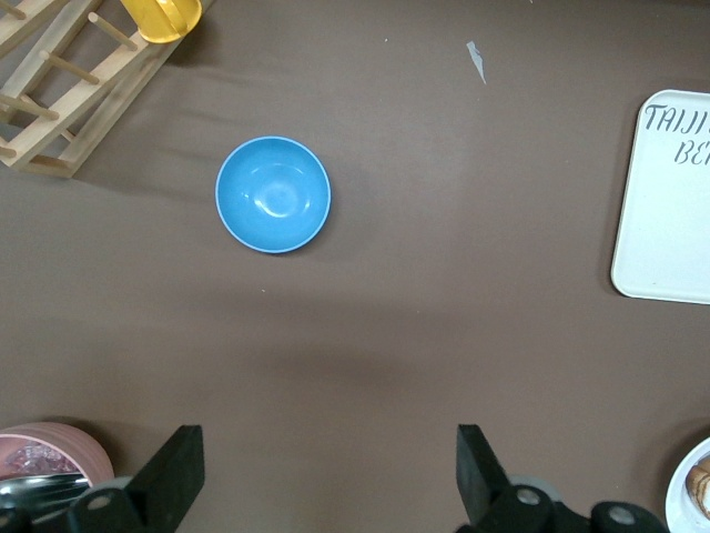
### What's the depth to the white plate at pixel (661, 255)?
56.7 centimetres

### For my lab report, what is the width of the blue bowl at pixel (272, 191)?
13.4 centimetres

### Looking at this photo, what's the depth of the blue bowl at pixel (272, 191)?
53.9 centimetres

